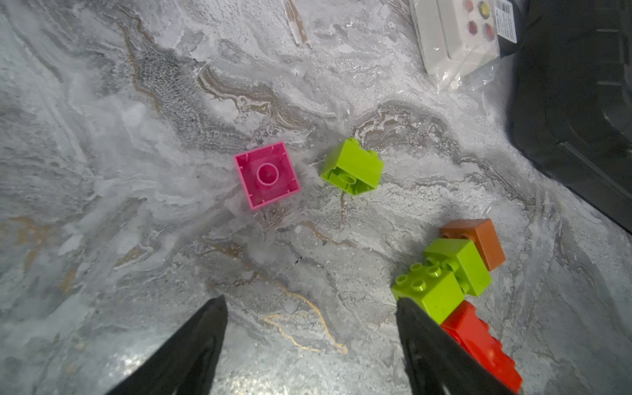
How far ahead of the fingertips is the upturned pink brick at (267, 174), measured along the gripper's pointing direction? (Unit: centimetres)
Still 6.7 cm.
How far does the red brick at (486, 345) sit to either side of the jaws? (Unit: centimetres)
It's 12.0 cm to the right.
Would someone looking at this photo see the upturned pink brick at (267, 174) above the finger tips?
Yes.
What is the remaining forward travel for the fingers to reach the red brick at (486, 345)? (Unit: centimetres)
Around 2.7 cm forward.
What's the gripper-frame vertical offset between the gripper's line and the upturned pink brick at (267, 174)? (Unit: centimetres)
Offset is 3.1 cm up.
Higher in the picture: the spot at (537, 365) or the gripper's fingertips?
The gripper's fingertips are higher in the picture.
